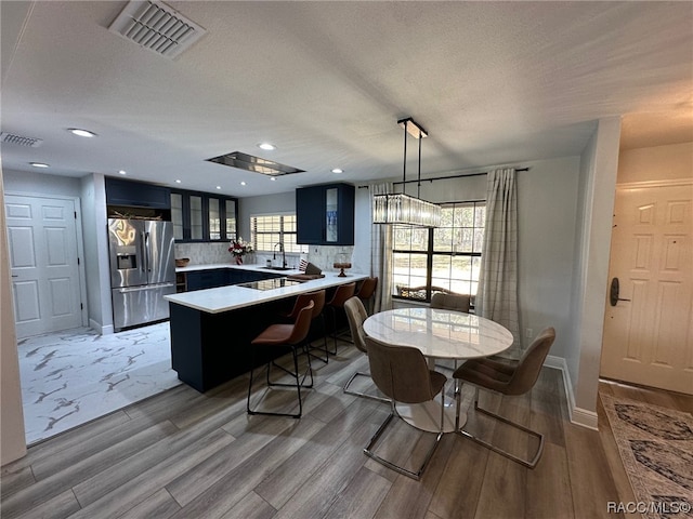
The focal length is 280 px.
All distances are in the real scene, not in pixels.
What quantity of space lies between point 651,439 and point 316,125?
3.50 m

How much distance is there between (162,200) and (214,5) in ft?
15.4

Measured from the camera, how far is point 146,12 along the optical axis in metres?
1.12

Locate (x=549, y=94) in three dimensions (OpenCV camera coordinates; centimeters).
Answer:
(124, -101, 174)

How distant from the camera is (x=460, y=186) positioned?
378 centimetres

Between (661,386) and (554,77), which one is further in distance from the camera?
(661,386)

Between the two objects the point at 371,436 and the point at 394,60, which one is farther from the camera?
the point at 371,436

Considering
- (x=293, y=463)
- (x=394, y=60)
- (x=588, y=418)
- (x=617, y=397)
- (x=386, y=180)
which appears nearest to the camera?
(x=394, y=60)

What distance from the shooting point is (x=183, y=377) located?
9.37ft

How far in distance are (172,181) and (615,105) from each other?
536cm

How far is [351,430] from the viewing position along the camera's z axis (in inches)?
86.4

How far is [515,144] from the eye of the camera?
107 inches

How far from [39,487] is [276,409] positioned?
56.7 inches

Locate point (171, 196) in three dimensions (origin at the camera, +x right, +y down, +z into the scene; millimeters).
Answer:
(-3201, -1159, 5211)

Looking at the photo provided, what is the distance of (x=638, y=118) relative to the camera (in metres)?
2.10

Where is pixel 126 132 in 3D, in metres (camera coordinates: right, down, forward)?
(-1.86, -1.07, 2.40)

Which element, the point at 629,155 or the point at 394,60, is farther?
the point at 629,155

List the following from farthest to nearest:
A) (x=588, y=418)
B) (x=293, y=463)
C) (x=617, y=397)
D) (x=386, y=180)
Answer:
1. (x=386, y=180)
2. (x=617, y=397)
3. (x=588, y=418)
4. (x=293, y=463)

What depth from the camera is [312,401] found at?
2574 mm

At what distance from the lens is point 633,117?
207cm

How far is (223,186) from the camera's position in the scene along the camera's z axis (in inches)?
200

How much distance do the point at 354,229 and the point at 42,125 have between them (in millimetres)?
3577

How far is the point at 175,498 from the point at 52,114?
8.78 ft
